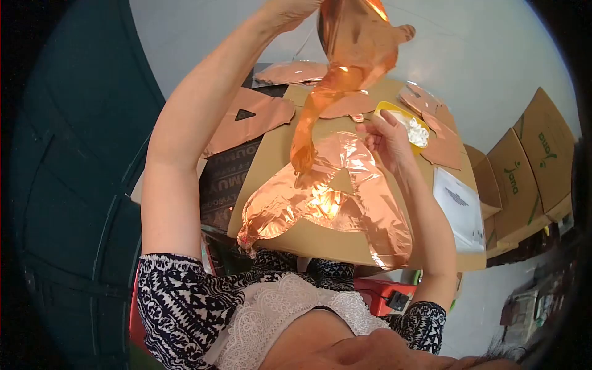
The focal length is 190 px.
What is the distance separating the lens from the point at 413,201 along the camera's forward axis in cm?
29.4

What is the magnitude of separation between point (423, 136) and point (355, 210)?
333 millimetres

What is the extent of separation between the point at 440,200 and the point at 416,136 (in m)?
0.203

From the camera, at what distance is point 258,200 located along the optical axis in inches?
16.84

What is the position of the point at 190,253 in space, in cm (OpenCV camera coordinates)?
(-11.6, 7.4, 16.8)

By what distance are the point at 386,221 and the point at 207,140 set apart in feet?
1.318

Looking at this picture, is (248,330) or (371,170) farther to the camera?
(371,170)

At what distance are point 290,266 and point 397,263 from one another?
355 millimetres

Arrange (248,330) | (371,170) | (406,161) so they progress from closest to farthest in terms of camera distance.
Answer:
(248,330) → (406,161) → (371,170)

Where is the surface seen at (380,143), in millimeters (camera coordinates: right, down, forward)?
(164, -82, 353)

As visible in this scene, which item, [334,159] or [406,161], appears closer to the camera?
[406,161]

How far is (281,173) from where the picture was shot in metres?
0.464

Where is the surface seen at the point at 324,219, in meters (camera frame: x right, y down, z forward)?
(0.056, 0.078, 0.411)

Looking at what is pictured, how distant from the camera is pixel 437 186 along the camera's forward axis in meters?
0.451

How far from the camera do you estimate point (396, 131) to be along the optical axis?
11.95 inches

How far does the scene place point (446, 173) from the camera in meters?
0.472

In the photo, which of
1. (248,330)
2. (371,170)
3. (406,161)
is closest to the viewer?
(248,330)

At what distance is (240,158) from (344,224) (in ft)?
1.040

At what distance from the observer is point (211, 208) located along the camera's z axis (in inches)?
16.76

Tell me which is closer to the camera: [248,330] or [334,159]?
[248,330]

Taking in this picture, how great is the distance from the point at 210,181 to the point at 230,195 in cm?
7.6

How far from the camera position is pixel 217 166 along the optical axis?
480 millimetres

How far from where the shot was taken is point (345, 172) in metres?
0.472
